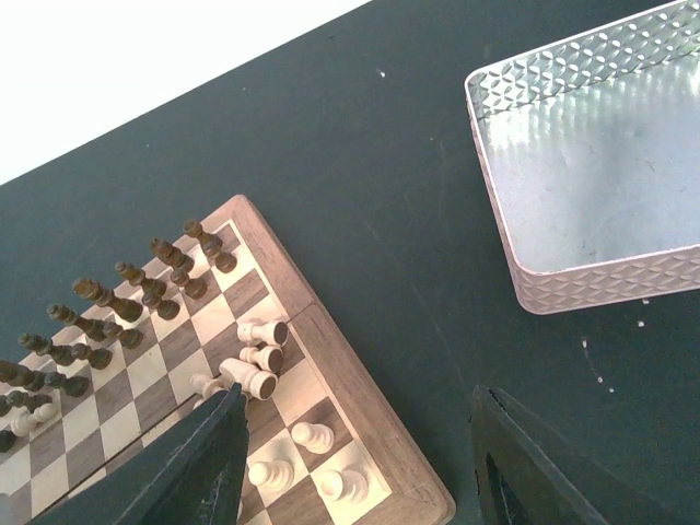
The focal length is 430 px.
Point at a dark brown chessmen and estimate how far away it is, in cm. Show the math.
Pixel: (224, 259)
Opposite edges: (207, 243), (232, 268)
Size in pixels = sqrt((232 - 207)**2 + (268 - 243)**2) = 35 px
Actual size ~ 2.7 cm
Distance = focal length * actual size / size in pixels = 430 * 2.7 / 35 = 33.2 cm
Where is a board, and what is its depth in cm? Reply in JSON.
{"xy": [142, 394], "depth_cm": 30.0}
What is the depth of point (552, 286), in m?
0.22
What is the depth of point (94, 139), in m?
0.59
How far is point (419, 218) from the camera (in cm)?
31.8
